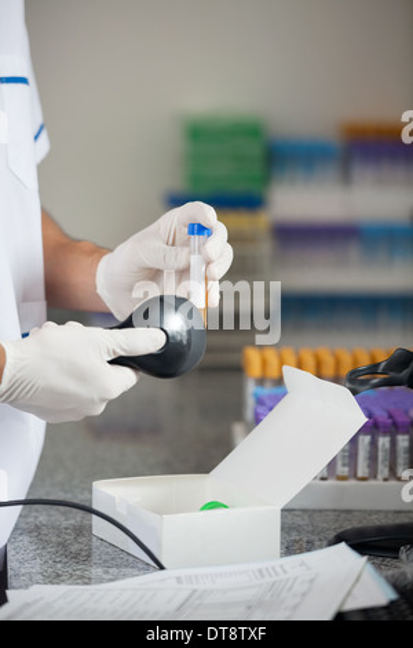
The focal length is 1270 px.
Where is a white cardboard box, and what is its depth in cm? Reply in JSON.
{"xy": [234, 483], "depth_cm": 98.4}
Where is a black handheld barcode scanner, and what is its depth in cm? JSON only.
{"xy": [176, 337], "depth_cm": 92.1}
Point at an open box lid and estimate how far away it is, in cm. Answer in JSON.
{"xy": [293, 439], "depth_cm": 96.9}
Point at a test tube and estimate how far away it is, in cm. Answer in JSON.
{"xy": [198, 268], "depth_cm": 105.2}
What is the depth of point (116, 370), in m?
0.923
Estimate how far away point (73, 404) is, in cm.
92.2
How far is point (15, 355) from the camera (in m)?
0.877
